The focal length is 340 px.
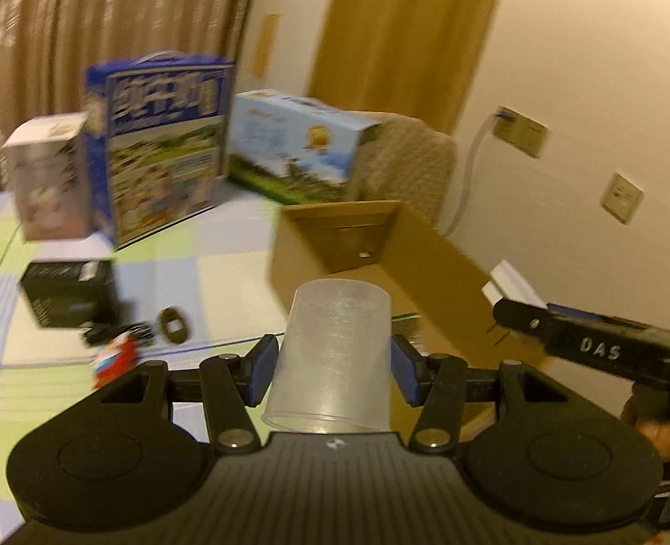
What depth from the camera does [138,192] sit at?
0.434m

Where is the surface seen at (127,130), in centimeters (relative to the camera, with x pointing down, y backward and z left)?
(-18.8, -36.0, 27.9)

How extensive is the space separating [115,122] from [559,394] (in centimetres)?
48.9

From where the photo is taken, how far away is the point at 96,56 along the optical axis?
89.5 cm

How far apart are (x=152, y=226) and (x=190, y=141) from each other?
0.153 m

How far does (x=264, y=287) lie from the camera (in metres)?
0.484

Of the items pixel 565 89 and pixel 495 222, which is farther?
pixel 495 222

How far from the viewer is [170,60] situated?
0.368 metres

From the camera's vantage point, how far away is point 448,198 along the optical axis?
1006 millimetres

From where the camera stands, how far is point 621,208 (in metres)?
0.540

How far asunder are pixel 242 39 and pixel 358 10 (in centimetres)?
80.1

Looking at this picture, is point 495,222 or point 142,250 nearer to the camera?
point 142,250

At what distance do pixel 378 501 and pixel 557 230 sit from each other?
864 mm

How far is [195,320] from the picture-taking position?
403mm

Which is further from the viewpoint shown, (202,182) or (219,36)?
(219,36)

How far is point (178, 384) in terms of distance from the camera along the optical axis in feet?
0.290

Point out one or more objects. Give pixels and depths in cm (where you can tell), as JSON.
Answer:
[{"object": "white carton", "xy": [46, 177]}, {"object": "open cardboard box", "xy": [415, 263], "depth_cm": 51.4}, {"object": "brown ring", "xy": [175, 326]}, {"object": "black box", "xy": [67, 290], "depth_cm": 29.0}, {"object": "clear plastic cup", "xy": [335, 353]}]

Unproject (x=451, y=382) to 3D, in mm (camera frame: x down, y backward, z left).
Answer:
(30, -85, -32)
